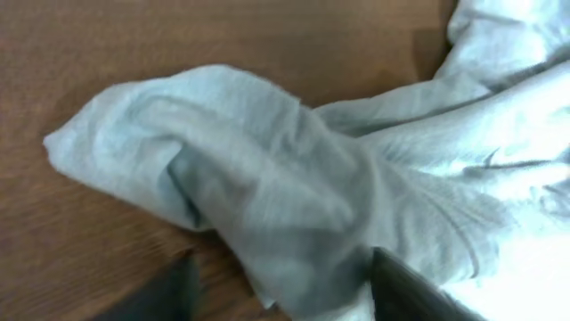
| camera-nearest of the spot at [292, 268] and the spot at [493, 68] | the spot at [292, 268] |
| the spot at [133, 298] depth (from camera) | 2.5 inches |
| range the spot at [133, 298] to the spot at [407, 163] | 5.4 inches |
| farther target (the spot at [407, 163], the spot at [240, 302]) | the spot at [407, 163] |
